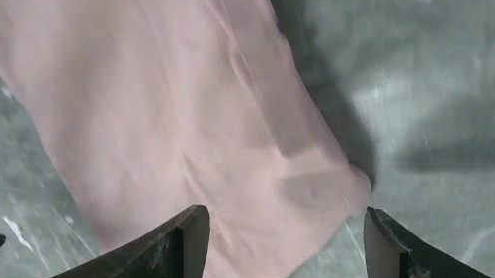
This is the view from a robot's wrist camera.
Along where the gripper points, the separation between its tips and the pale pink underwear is 7.3 centimeters.
